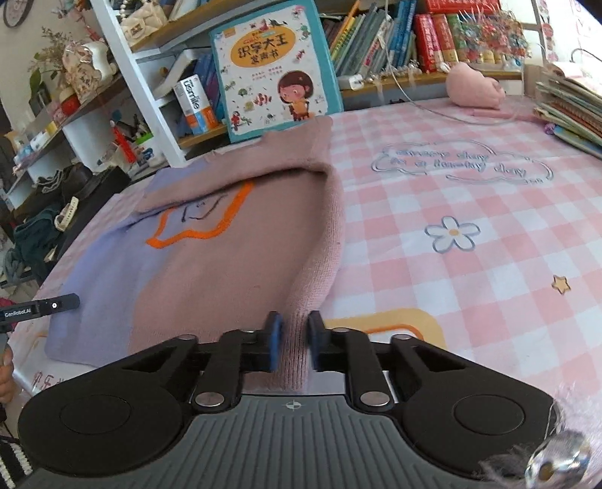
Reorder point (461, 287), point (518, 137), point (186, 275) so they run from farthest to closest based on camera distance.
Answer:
1. point (518, 137)
2. point (186, 275)
3. point (461, 287)

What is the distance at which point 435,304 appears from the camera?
152mm

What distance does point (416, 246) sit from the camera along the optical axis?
193mm

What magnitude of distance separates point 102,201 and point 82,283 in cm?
43.6

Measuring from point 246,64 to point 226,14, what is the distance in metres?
0.184

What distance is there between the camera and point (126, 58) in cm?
45.1

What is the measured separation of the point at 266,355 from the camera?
0.087 meters

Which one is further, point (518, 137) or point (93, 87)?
point (93, 87)

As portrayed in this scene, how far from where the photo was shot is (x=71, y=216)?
1.851ft

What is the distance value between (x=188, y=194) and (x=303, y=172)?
170mm

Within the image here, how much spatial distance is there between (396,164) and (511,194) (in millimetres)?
135

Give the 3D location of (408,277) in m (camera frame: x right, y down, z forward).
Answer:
(0.078, 0.017, 0.175)

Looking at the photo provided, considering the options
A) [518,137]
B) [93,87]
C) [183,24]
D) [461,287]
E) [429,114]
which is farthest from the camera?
[93,87]

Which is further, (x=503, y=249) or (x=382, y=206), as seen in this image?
(x=382, y=206)

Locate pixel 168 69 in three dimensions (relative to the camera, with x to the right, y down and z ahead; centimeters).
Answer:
(-35.9, -53.3, 64.1)

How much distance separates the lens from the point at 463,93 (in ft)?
1.160

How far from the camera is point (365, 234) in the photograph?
22.1 cm

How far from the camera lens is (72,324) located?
0.245 m

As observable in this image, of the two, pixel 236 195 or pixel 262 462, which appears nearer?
pixel 262 462

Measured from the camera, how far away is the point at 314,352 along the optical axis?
0.094 metres

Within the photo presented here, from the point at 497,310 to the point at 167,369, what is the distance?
0.169 meters

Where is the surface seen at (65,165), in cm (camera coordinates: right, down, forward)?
(-104.7, -39.8, 94.6)

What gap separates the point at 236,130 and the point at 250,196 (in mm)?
312
